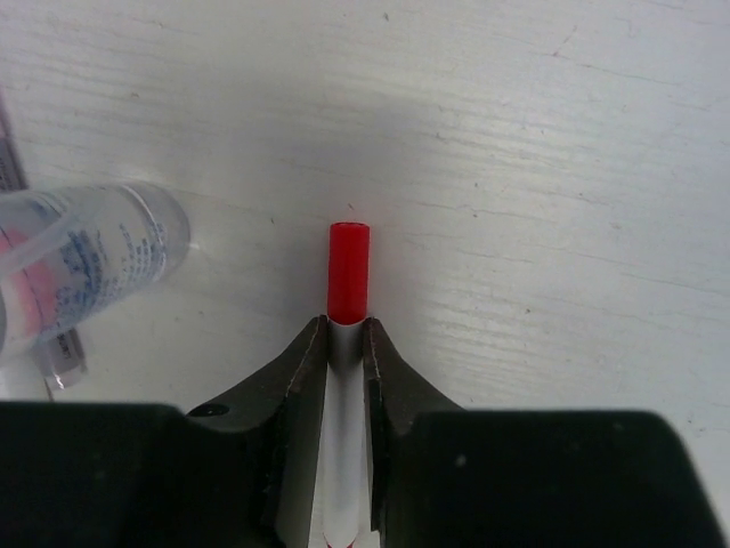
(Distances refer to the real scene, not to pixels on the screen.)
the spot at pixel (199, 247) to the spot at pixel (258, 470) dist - 0.104 m
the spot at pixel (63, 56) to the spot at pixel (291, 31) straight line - 0.068 m
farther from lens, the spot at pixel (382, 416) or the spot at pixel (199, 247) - the spot at pixel (199, 247)
